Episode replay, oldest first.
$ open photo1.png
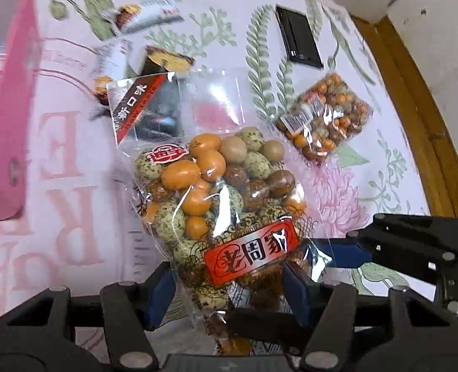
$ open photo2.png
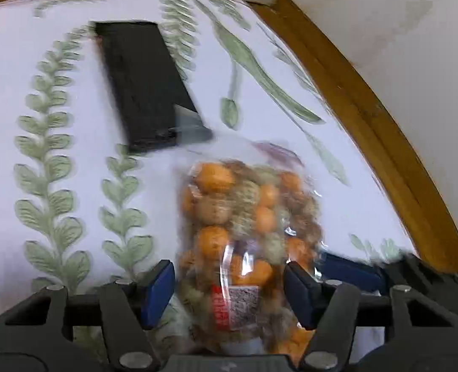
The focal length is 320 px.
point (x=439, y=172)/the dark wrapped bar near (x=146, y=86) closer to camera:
the dark wrapped bar near (x=146, y=86)
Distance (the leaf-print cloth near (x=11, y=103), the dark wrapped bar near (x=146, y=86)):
9.2 cm
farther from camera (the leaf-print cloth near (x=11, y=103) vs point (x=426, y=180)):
point (x=426, y=180)
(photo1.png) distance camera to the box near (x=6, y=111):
19.1 cm
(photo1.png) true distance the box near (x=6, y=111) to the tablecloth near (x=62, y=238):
12.0 cm
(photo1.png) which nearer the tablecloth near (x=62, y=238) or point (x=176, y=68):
the tablecloth near (x=62, y=238)
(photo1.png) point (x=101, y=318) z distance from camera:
8.8 cm
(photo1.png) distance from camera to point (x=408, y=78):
148.0 cm
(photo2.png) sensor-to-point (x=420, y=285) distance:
16.0 cm
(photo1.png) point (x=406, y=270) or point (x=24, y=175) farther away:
point (x=24, y=175)
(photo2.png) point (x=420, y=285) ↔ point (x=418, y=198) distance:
133.2 cm
